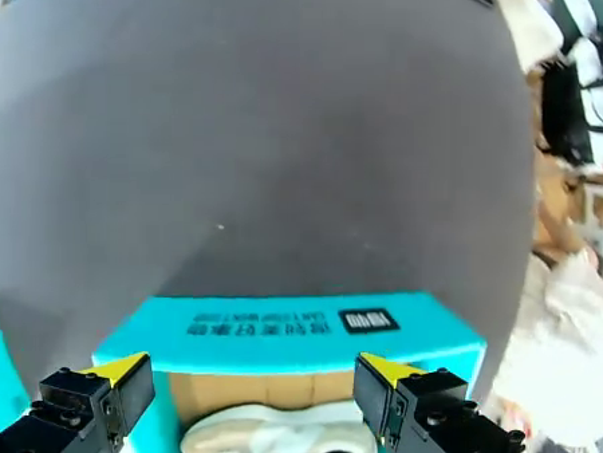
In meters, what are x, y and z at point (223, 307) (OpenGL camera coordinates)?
(-0.087, -0.091, -0.300)

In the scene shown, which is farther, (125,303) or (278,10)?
(125,303)

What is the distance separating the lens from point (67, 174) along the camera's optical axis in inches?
11.20

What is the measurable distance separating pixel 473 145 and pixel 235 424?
0.503 m

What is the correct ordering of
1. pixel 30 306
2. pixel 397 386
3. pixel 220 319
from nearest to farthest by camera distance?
pixel 397 386
pixel 220 319
pixel 30 306

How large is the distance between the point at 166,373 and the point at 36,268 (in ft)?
0.884

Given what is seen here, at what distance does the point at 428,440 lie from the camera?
51mm

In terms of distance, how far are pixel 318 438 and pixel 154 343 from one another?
0.785 feet

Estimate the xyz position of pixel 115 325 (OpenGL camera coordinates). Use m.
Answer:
(-0.257, -0.137, -0.318)

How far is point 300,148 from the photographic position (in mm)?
313

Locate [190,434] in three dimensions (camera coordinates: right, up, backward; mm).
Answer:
(-146, -297, -300)

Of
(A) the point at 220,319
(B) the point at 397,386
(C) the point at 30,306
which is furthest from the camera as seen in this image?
(C) the point at 30,306

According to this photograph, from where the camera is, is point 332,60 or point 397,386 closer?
point 397,386

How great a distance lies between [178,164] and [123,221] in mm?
103

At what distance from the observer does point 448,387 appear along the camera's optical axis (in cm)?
6.6

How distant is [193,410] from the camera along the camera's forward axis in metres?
0.341

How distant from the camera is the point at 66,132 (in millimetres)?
276

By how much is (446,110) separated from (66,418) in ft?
1.423

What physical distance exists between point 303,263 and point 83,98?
0.372 meters

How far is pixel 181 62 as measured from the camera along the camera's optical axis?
28.5 cm

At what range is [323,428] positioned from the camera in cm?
30.8

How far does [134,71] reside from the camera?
0.278 meters

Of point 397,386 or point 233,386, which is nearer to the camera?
point 397,386
